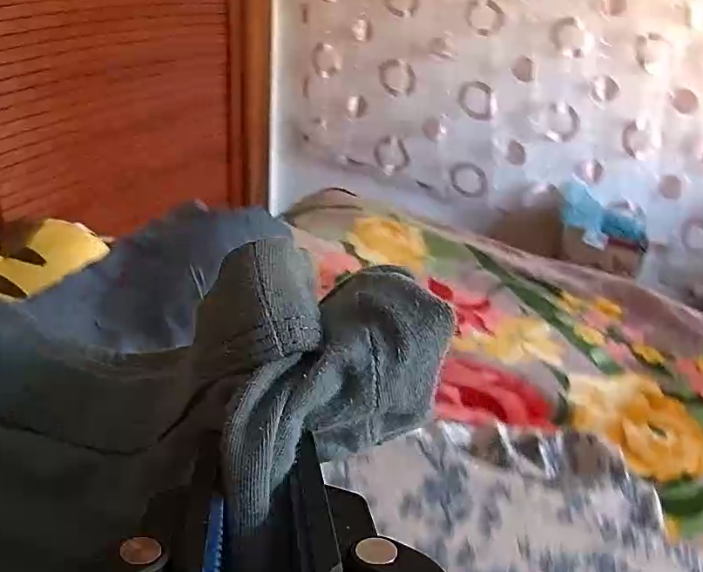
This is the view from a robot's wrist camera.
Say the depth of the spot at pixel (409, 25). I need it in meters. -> 1.935 m.
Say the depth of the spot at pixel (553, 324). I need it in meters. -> 1.111 m.
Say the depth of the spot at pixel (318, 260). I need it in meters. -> 1.210 m.
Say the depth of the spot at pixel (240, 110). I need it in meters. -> 1.305 m.
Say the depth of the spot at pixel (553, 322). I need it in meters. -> 1.118 m.
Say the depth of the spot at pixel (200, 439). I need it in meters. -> 0.123 m.
